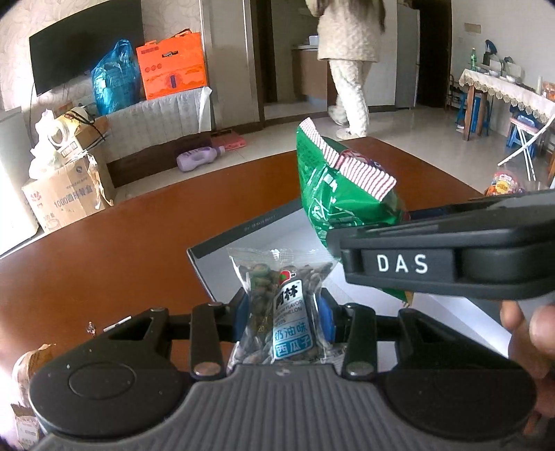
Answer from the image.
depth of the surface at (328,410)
Estimated at 0.05 metres.
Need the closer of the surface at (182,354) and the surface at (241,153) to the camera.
Closer: the surface at (182,354)
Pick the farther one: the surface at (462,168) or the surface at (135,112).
My answer is the surface at (462,168).
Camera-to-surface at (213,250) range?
The surface at (213,250) sits about 0.26 metres away.
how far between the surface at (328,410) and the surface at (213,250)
I'd say 0.23 metres.
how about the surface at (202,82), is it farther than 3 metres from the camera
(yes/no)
no
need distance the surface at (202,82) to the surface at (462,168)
Roughly 1.97 metres in a straight line.
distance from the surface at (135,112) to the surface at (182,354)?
I'd say 1.64 metres.
